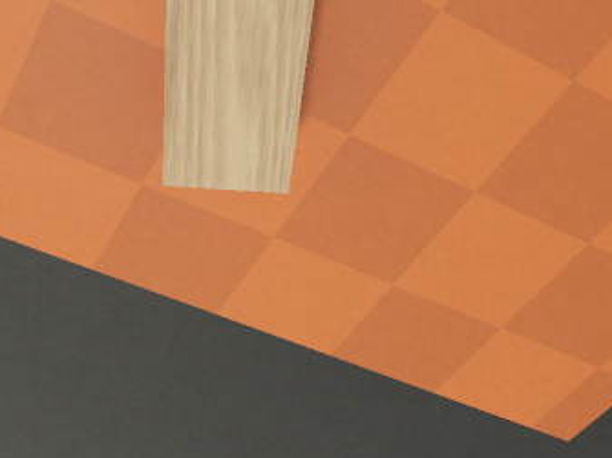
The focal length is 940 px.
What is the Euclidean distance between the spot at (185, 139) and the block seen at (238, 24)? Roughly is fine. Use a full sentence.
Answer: Between the spot at (185, 139) and the block seen at (238, 24), the distance is 47 mm.
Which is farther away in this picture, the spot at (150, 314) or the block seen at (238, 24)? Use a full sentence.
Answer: From the camera's viewpoint, the farther of the spot at (150, 314) and the block seen at (238, 24) is the spot at (150, 314).
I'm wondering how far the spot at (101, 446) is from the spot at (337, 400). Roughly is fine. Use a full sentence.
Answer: From the spot at (337, 400) to the spot at (101, 446) it is 126 mm.
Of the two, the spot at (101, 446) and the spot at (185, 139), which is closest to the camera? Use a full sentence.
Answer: Of the spot at (101, 446) and the spot at (185, 139), the shallower in depth is the spot at (185, 139).
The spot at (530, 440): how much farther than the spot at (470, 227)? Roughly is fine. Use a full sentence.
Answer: The offset in depth of the spot at (530, 440) relative to the spot at (470, 227) is 102 mm.
